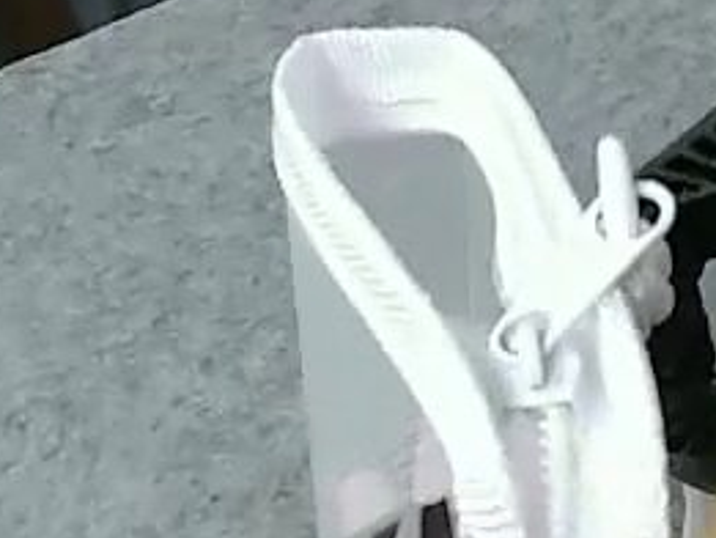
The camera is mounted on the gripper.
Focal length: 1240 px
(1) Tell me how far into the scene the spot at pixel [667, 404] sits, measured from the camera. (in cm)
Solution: It's about 15.0 cm away.
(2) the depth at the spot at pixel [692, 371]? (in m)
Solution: Depth: 0.145 m.
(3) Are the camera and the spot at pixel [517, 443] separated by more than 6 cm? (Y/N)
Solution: Y.
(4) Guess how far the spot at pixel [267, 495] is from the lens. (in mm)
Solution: Depth: 377 mm.
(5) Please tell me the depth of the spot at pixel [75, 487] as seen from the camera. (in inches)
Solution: The depth is 15.6 in.
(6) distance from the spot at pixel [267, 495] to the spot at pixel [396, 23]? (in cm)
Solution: Estimated: 20.7 cm.
